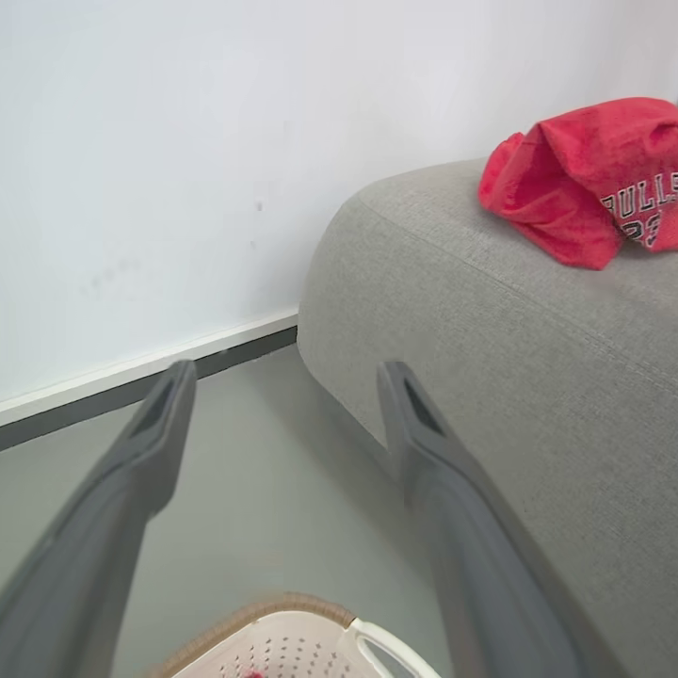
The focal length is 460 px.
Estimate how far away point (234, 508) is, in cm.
54.5
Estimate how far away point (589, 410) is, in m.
0.322
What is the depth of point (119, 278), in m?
0.528
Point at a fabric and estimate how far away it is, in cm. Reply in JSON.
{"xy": [604, 170], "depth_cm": 32.1}
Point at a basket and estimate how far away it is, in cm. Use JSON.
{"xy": [294, 637], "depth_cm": 34.8}
